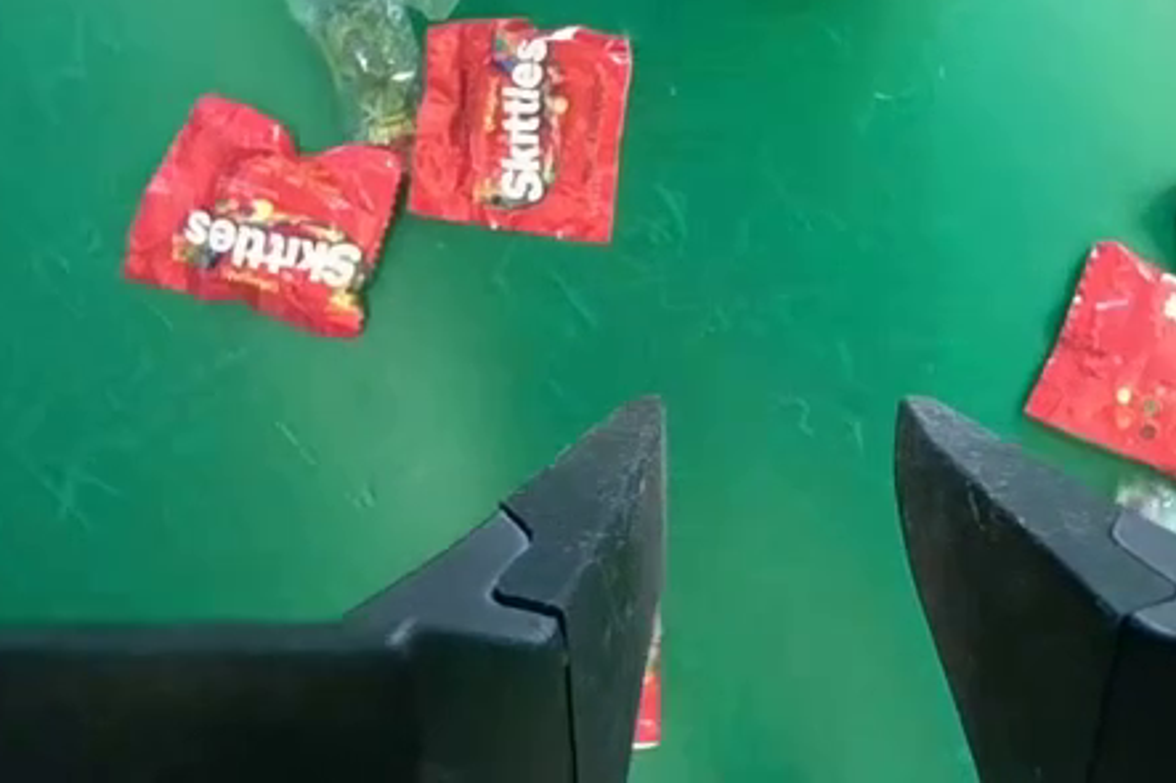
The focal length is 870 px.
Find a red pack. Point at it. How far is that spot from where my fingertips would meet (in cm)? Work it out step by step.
Where the fingertips would meet: pixel (801, 445), depth ≈ 10.9 cm
Red pack: pixel (526, 88), depth ≈ 31.3 cm
Ahead = object depth - fingertip depth = 31.3 - 10.9 = 20.4 cm
Right of the fingertips ≈ -7.9 cm
Down from the fingertips ≈ -9.4 cm
Total distance = √(ahead² + right² + down²) = √(20.4² + (-7.9)² + (-9.4)²) = 23.8 cm
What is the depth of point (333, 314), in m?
0.297
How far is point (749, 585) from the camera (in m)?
0.317
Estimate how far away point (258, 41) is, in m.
0.308
